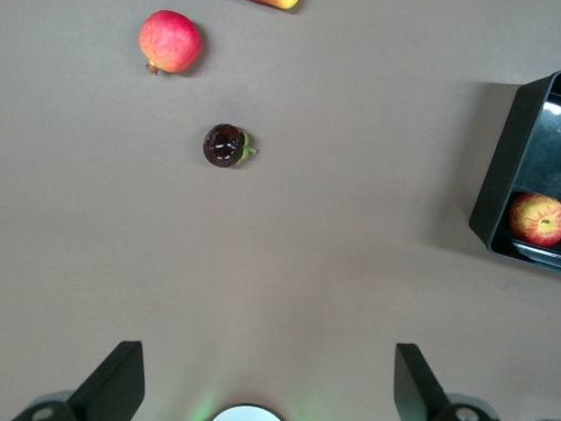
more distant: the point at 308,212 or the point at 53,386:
The point at 53,386
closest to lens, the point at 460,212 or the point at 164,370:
The point at 460,212
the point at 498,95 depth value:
60 cm
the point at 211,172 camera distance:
66 cm
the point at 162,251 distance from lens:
69 cm
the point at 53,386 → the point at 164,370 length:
21 cm
